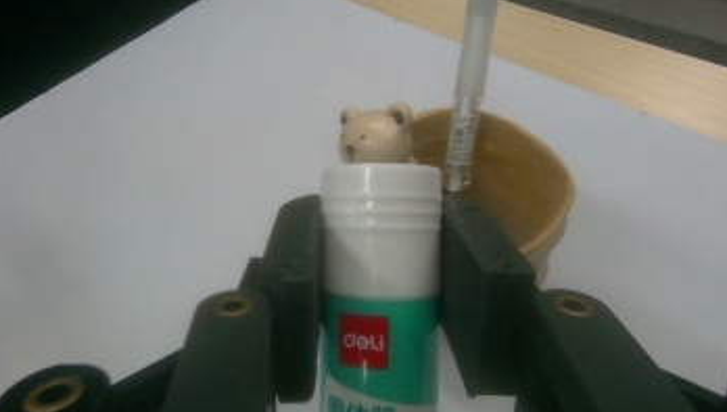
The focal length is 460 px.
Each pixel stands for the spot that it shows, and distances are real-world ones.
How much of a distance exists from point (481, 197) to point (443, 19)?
25.2cm

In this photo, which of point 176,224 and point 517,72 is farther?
point 517,72

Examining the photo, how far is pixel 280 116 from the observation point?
327mm

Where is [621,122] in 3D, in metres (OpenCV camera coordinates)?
(0.158, -0.051, 0.285)

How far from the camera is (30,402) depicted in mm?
50

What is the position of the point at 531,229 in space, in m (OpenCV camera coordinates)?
(0.069, 0.009, 0.192)

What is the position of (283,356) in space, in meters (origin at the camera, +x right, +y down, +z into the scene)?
(-0.012, 0.022, 0.067)

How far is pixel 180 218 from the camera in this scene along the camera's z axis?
0.915 feet

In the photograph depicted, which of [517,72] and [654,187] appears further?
[517,72]

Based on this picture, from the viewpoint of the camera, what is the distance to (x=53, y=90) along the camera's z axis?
0.382 metres

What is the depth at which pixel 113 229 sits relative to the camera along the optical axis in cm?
28.0

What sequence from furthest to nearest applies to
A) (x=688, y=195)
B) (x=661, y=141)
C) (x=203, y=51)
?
(x=203, y=51)
(x=661, y=141)
(x=688, y=195)

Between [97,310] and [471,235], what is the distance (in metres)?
0.245

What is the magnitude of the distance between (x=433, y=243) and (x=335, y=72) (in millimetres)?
293

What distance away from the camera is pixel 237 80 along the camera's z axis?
0.359 meters

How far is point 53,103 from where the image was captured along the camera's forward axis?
370 mm

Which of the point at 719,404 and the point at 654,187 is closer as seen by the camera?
the point at 719,404

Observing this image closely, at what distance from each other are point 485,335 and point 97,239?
0.280 meters

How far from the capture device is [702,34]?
1.321 metres

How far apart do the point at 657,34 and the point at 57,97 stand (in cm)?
152.5

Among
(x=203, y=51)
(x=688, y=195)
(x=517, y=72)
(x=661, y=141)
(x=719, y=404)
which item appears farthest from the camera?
(x=203, y=51)

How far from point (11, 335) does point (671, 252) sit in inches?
13.84

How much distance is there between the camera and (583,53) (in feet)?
1.184
